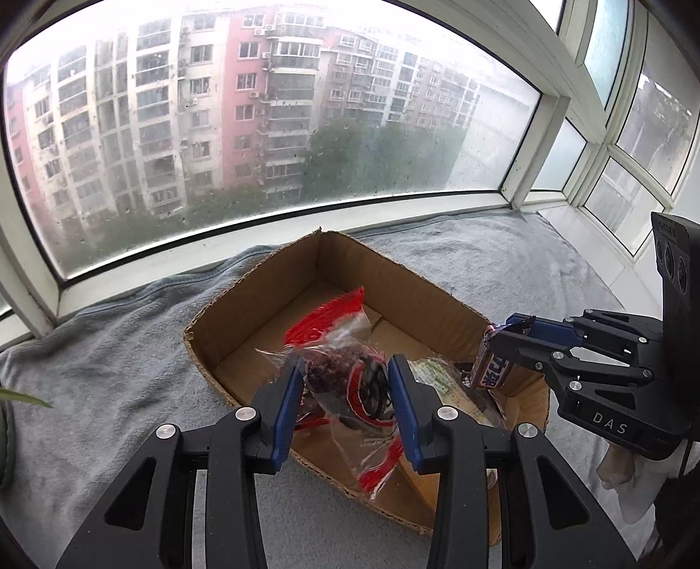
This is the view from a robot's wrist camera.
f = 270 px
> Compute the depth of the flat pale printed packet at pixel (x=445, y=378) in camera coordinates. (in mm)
193 millimetres
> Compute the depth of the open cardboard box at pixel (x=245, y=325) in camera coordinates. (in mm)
215 millimetres
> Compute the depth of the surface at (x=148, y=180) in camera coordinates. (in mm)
199 millimetres
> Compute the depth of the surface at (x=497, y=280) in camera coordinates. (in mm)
361 millimetres
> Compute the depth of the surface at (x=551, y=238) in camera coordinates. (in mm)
530 millimetres
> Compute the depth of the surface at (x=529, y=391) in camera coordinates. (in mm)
199 millimetres
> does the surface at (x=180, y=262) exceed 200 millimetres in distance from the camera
yes
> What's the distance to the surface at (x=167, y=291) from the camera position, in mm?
232 millimetres
